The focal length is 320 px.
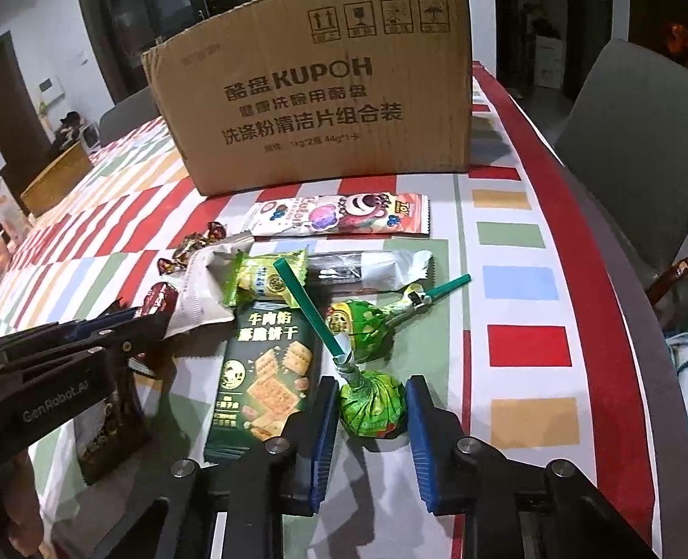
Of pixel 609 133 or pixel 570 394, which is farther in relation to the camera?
pixel 609 133

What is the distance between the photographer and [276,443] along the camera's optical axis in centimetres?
7.6

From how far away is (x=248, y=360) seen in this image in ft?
0.457

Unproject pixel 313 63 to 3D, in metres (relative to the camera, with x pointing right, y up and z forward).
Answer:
(-0.022, 0.136, 0.167)

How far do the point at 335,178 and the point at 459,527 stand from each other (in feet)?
0.780

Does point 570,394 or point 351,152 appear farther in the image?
point 351,152

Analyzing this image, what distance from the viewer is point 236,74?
0.177 m

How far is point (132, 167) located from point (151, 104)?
19.44 inches

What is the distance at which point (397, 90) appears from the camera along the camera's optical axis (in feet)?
0.576

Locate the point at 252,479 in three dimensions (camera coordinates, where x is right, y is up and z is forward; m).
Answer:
(-0.022, -0.046, 0.062)

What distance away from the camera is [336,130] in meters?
0.207

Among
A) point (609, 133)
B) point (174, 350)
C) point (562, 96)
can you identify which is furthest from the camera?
point (562, 96)

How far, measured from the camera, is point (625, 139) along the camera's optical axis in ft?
1.270

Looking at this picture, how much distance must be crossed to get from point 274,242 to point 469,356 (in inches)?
5.46

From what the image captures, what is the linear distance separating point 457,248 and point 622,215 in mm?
571

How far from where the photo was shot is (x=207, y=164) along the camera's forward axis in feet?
0.791

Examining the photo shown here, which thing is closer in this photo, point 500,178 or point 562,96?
point 500,178

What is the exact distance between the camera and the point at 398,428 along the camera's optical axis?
11.5cm

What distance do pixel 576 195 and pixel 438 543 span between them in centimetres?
23.3

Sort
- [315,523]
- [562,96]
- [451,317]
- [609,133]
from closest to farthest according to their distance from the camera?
[315,523], [451,317], [609,133], [562,96]

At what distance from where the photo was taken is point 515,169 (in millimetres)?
215

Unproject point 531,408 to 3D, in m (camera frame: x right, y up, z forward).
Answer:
(0.077, -0.053, 0.108)
